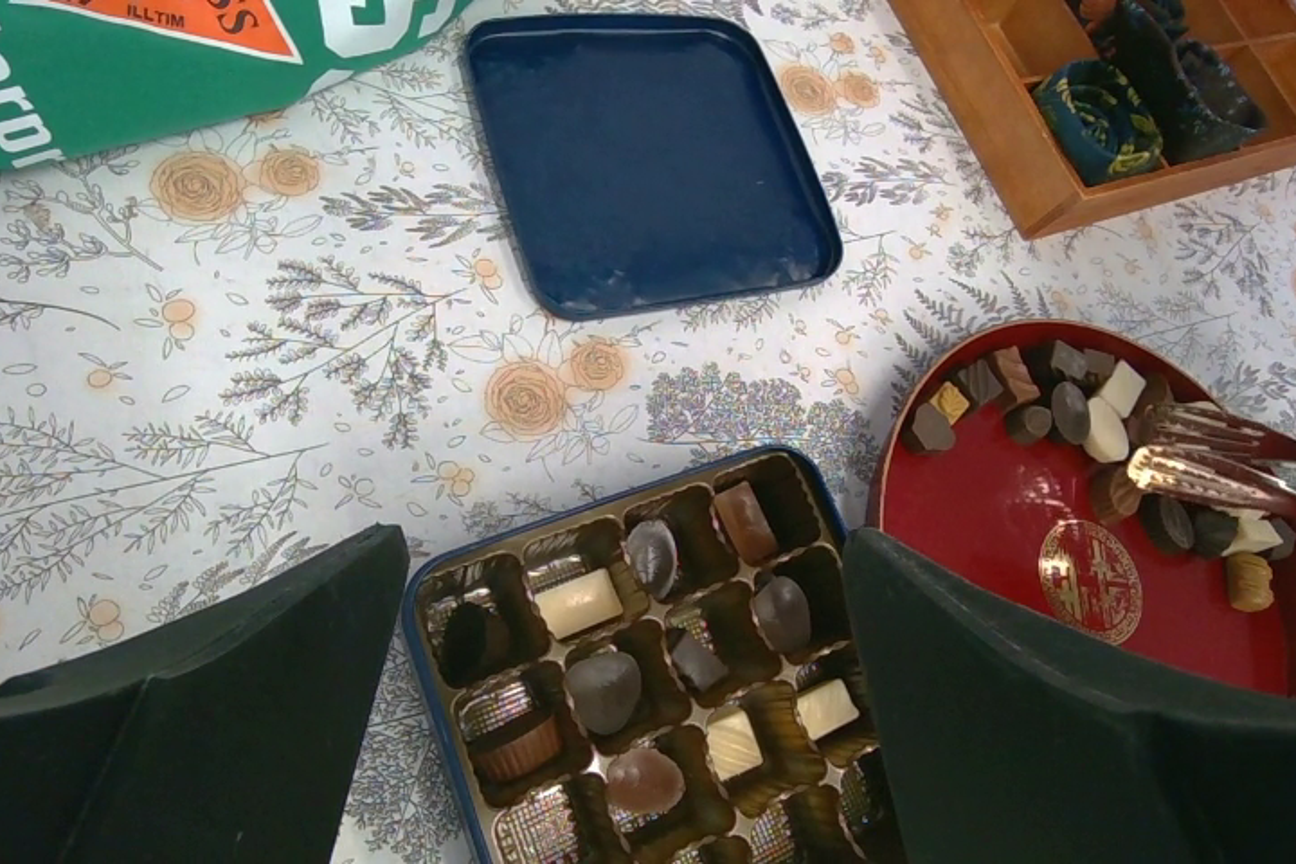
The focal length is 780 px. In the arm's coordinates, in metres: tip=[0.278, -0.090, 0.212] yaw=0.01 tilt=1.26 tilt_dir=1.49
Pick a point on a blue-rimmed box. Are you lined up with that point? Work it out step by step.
Blue-rimmed box: at (809, 800)
Where the gripper would land if lowered straight down: (505, 645)
Offset right in the image: about 0.133 m
Offset up in the image: about -0.058 m
Image right, in the arm's axes = (cos(yaw), sin(yaw)) = (cos(0.01), sin(0.01)) = (1.000, 0.010)
Image up, in the arm's axes = (-sin(yaw), cos(yaw)) = (-0.010, 1.000)
Move = offset right * image right + offset up * image up = 0.133 * (1.000, 0.010) + (-0.058) * (-0.010, 1.000) = (0.134, -0.057) m
New position = tip + move = (0.278, -0.090) + (0.134, -0.057) = (0.412, -0.147) m
Distance to move = sqrt(0.134^2 + (-0.057)^2) = 0.146 m
Lined up (within 0.02 m)? 0.146 >= 0.02, so no
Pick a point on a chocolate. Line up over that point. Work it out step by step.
Chocolate: at (602, 679)
Where the gripper would land if lowered straight down: (505, 645)
Offset right in the image: about 0.040 m
Offset up in the image: about -0.011 m
Image right, in the arm's axes = (cos(yaw), sin(yaw)) = (cos(0.01), sin(0.01)) = (1.000, 0.010)
Image up, in the arm's axes = (-sin(yaw), cos(yaw)) = (-0.010, 1.000)
Move = offset right * image right + offset up * image up = 0.040 * (1.000, 0.010) + (-0.011) * (-0.010, 1.000) = (0.040, -0.011) m
New position = tip + move = (0.278, -0.090) + (0.040, -0.011) = (0.318, -0.101) m
Distance to move = sqrt(0.040^2 + (-0.011)^2) = 0.041 m
Lined up before moving (within 0.02 m)? 0.041 >= 0.02, so no
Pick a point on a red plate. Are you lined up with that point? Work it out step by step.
Red plate: at (983, 504)
Where the gripper would land if lowered straight down: (505, 645)
Offset right in the image: about 0.259 m
Offset up in the image: about 0.087 m
Image right, in the arm's axes = (cos(yaw), sin(yaw)) = (cos(0.01), sin(0.01)) = (1.000, 0.010)
Image up, in the arm's axes = (-sin(yaw), cos(yaw)) = (-0.010, 1.000)
Move = offset right * image right + offset up * image up = 0.259 * (1.000, 0.010) + 0.087 * (-0.010, 1.000) = (0.258, 0.090) m
New position = tip + move = (0.278, -0.090) + (0.258, 0.090) = (0.536, 0.000) m
Distance to move = sqrt(0.258^2 + 0.090^2) = 0.273 m
Lined up (within 0.02 m)? 0.273 >= 0.02, so no
